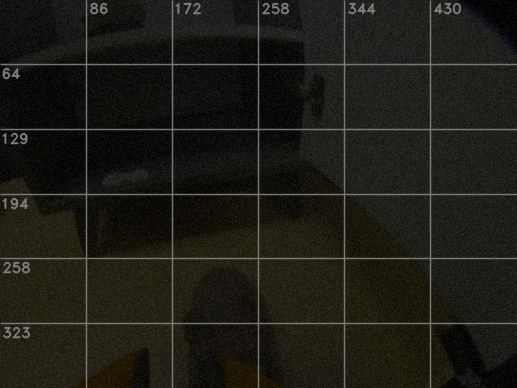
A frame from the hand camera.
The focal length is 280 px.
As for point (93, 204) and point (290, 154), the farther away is point (290, 154).
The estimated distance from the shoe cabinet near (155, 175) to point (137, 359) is 10.4 inches.
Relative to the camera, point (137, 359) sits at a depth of 4.1 inches.
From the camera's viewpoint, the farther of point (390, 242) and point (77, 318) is point (390, 242).
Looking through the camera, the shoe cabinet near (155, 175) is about 12.9 inches away.
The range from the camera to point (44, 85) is 11.2 inches.
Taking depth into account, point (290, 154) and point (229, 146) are 3.6 inches apart.
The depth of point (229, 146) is 16.5 inches.
